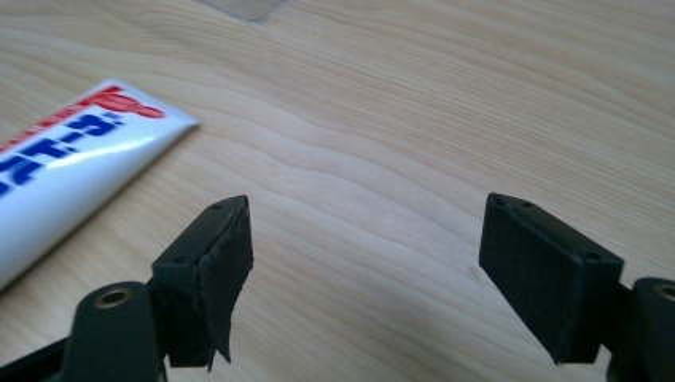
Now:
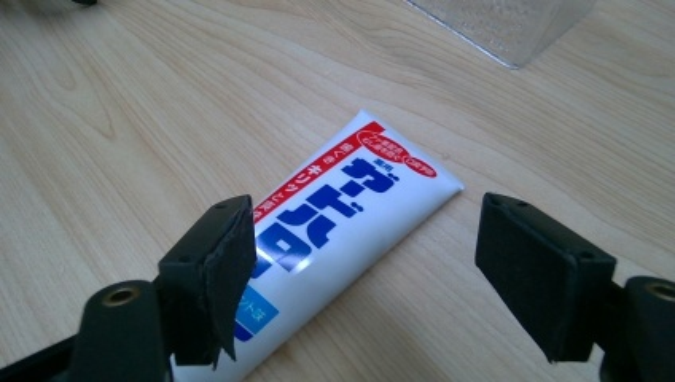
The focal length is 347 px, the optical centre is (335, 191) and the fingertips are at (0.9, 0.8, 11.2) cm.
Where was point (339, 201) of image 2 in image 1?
[53, 148]
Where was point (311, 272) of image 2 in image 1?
[17, 208]
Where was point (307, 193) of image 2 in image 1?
[22, 147]
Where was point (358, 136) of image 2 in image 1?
[94, 97]
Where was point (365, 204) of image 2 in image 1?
[81, 147]
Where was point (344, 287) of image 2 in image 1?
[73, 221]
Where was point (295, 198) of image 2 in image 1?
[8, 152]
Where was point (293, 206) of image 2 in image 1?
[4, 158]
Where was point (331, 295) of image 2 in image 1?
[57, 230]
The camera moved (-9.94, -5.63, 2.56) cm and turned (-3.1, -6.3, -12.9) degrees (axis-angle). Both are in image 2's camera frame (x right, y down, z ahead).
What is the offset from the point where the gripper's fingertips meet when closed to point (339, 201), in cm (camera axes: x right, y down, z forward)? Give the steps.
Match in image 1: (53, 148)
Lens distortion: small
Without the rotation = (53, 148) rotated by (3.1, 6.3, 12.9) degrees = (125, 79)
Shift in x = 125 - 339 = -214 px
Pixels from centre = 125 - 335 = -210 px
Depth = (focal length × move right - pixels from centre × move ahead) / shift = (347 × (-9.94) - (-210) × 2.56) / (-214) = (-3449.18 - (-537.6)) / (-214) = -2911.58 / (-214) = 13.6 cm
Right of the camera = (x - centre x) × depth / focal length = (339 - 335) × 13.6 / 347 = 0.2 cm
Down from the camera = (y - centre y) × depth / focal length = (201 - 191) × 13.6 / 347 = 0.4 cm
From the fingertips = (right, down, depth) - fingertips = (0.2, 0.4, 13.6) - (0.9, 0.8, 11.2) = (-0.7, -0.4, 2.4) cm
Would closing now pinch that exact spot? no
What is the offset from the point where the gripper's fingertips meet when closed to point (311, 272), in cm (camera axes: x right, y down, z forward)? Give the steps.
Match in image 1: (17, 208)
Lens distortion: small
Without the rotation = (17, 208) rotated by (3.1, 6.3, 12.9) degrees = (85, 127)
Shift in x = 85 - 311 = -226 px
Pixels from centre = 85 - 335 = -250 px
Depth = (focal length × move right - pixels from centre × move ahead) / shift = (347 × (-9.94) - (-250) × 2.56) / (-226) = (-3449.18 - (-640)) / (-226) = -2809.18 / (-226) = 12.4 cm
Right of the camera = (x - centre x) × depth / focal length = (311 - 335) × 12.4 / 347 = -0.9 cm
Down from the camera = (y - centre y) × depth / focal length = (272 - 191) × 12.4 / 347 = 2.9 cm
From the fingertips = (right, down, depth) - fingertips = (-0.9, 2.9, 12.4) - (0.9, 0.8, 11.2) = (-1.8, 2.1, 1.2) cm
Would closing now pinch that exact spot? no
